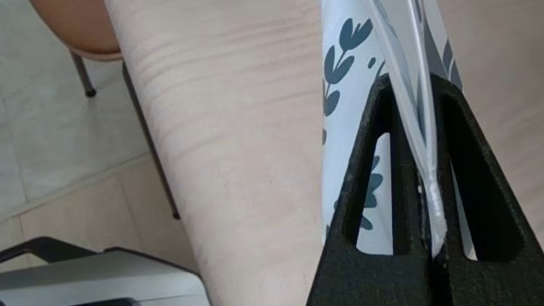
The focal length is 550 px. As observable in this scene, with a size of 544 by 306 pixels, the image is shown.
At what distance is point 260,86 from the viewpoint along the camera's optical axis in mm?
385

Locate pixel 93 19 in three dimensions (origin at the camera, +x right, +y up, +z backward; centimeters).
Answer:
(-26.2, 20.3, -87.4)

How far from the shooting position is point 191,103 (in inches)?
15.26

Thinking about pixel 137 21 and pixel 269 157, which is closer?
pixel 269 157

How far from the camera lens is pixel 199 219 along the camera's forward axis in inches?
13.82

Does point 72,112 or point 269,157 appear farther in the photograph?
point 72,112

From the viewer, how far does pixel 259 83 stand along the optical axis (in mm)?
386

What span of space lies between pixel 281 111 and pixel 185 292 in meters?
0.555

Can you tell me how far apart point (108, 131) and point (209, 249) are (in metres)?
1.098

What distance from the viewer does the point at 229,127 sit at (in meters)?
0.372

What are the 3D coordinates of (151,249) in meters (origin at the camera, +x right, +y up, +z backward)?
(-0.235, -0.193, -1.204)

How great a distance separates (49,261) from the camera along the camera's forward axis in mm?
942

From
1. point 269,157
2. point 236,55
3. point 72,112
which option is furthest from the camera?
point 72,112

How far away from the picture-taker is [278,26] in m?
0.411

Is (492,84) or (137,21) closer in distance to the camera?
(492,84)

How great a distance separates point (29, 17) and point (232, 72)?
1.420m

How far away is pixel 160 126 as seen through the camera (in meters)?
0.394

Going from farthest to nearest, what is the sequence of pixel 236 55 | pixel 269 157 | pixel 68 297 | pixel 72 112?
pixel 72 112 → pixel 68 297 → pixel 236 55 → pixel 269 157

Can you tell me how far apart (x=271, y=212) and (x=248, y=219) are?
1.4 centimetres

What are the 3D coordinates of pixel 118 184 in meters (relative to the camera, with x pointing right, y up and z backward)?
(-0.324, -0.066, -1.298)

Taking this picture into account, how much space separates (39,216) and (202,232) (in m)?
1.042

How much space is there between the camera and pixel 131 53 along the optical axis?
433mm

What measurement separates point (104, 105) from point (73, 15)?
21.85 inches
